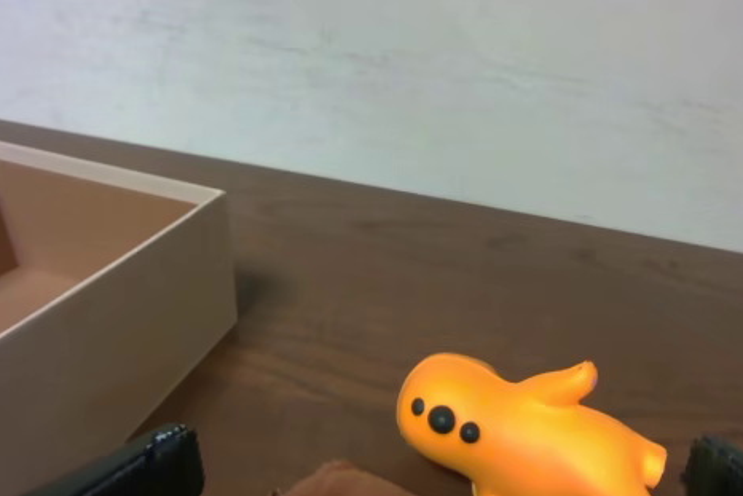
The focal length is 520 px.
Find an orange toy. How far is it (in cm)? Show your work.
Position in the image: (558, 464)
Edge pixels: (434, 460), (665, 460)
Apparent size = 665 - 434 = 231 px
Physical size ≈ 11.4 cm
Depth = focal length * physical size / apparent size = 520 * 11.4 / 231 = 25.7 cm
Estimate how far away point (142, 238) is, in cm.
35.9
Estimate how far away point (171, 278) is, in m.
0.287
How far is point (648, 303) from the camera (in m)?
0.482
